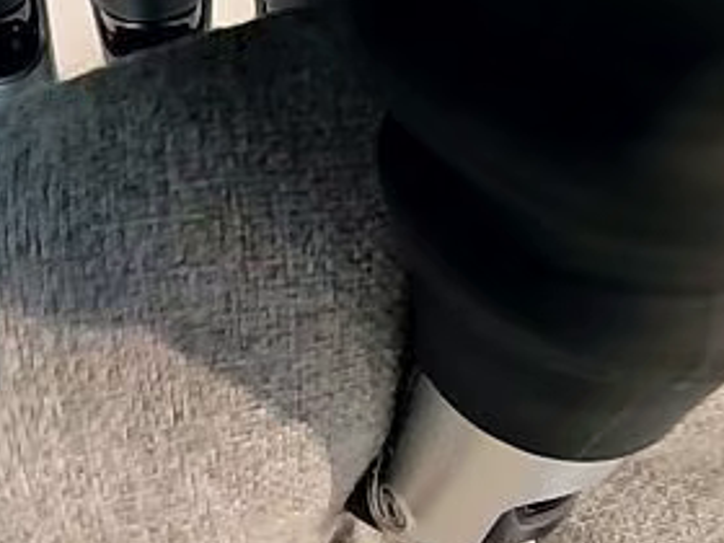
In camera coordinates, the spot at pixel 177,60 has a depth of 7.4 centimeters.
Measured from the camera, the spot at pixel 221,102 is 7.2 centimeters away.
The spot at pixel 489,456 lies at roughly 6.8 centimeters from the camera.
The distance between the lens and the spot at pixel 479,438 is 6.7 centimeters.
